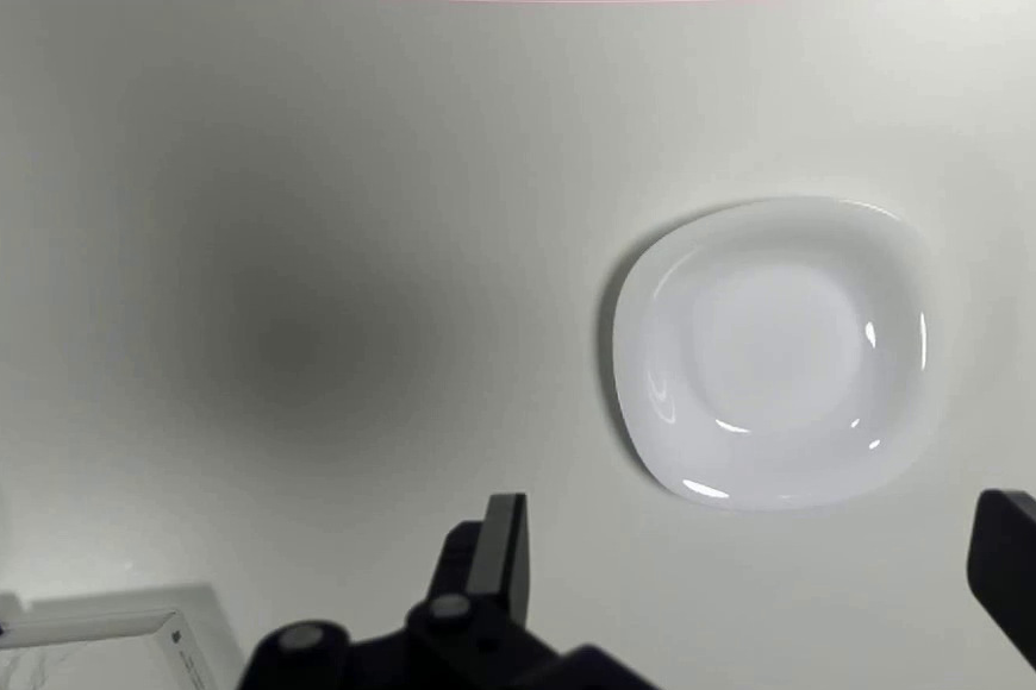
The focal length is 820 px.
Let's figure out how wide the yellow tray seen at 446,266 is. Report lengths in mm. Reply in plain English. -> I'd need a view that shows the yellow tray, and this one doesn't.
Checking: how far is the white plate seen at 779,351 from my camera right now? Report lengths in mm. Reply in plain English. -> It's about 561mm away.
